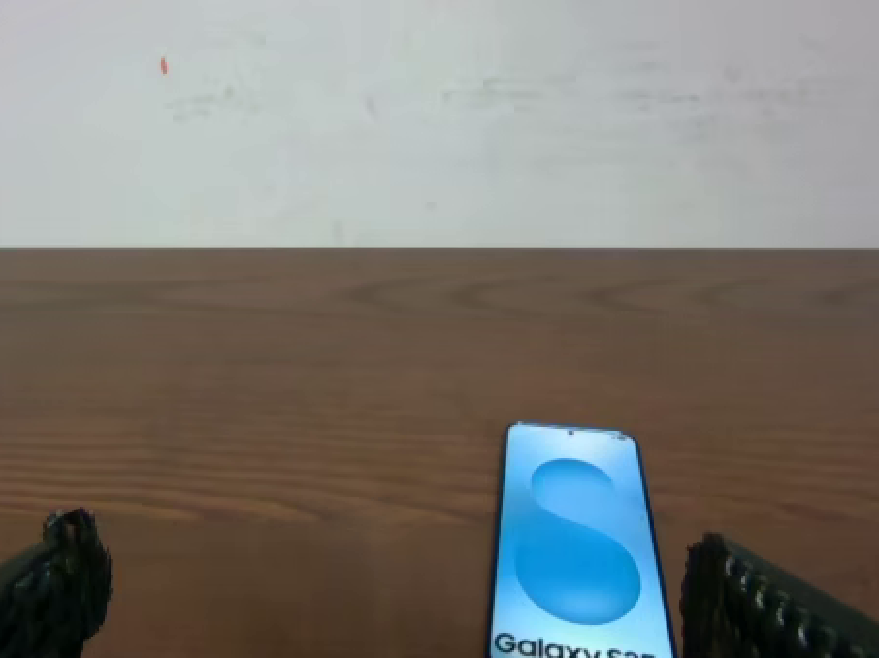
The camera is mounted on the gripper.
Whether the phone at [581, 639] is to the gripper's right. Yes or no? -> yes
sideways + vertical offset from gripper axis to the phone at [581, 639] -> You'd move 7.5 centimeters to the right and 14.4 centimeters down.
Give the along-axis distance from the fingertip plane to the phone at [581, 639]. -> Estimated 10.5 centimeters.
